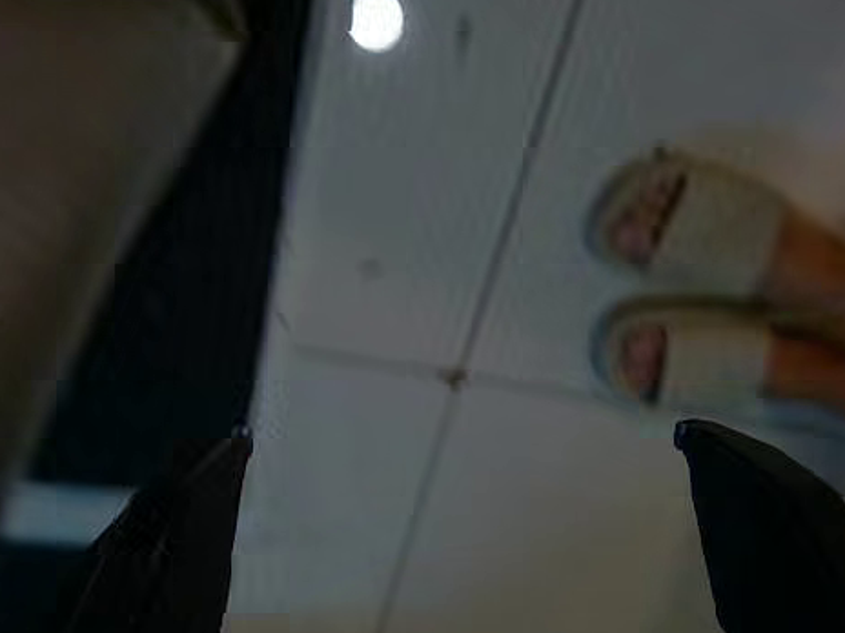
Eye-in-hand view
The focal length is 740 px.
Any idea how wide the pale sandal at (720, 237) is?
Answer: The real width of the pale sandal at (720, 237) is roughly 11.4 cm.
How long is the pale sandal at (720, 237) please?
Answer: The span of the pale sandal at (720, 237) along its longest direction is 16.6 cm.
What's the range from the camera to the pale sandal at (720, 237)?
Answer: Along the camera's viewing axis, the pale sandal at (720, 237) is 66.1 cm out.
